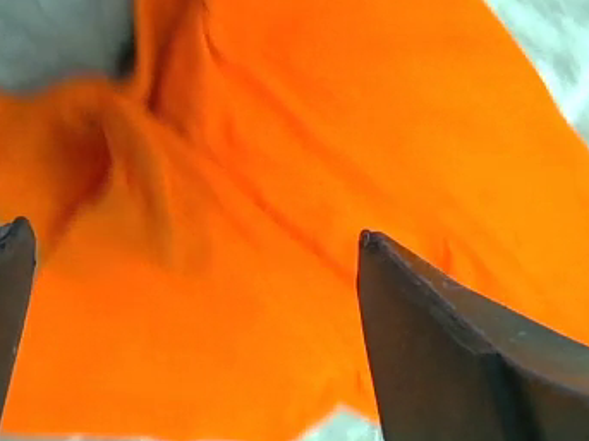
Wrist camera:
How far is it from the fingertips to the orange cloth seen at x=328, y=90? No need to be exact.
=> Approx. 141 mm
